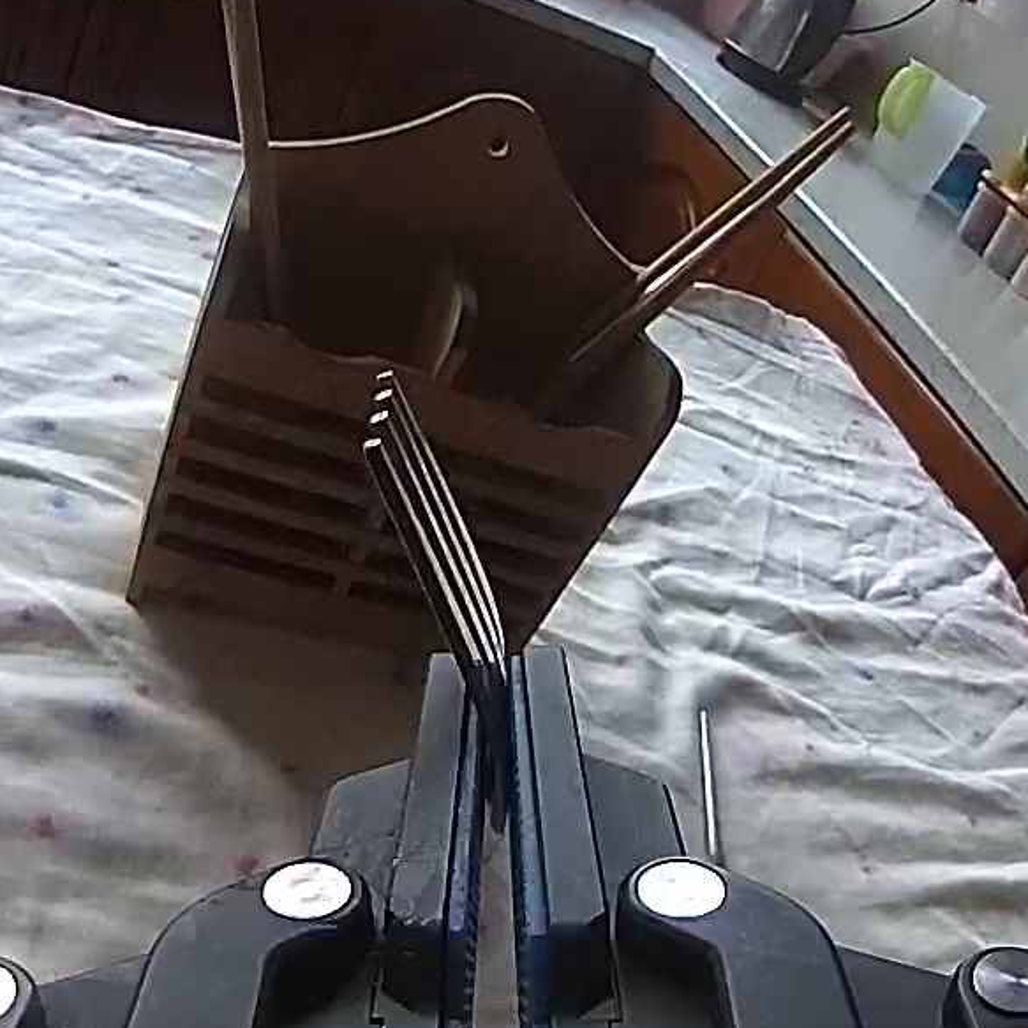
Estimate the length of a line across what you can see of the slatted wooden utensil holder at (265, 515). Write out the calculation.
True size ≈ 14.5 cm
Edges: (200, 318), (664, 436)
Apparent size = √((664 - 200)² + (436 - 318)²) = 479 px
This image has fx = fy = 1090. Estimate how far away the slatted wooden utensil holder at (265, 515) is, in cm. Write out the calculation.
Depth = focal length · true size / apparent size = 1090 · 14.5 / 479 = 33.0 cm
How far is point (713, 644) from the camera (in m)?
0.469
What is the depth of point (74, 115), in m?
0.599
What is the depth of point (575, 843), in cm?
8.6
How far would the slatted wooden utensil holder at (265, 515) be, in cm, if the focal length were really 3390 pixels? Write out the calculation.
Depth = focal length · true size / apparent size = 3390 · 14.5 / 479 = 102.6 cm
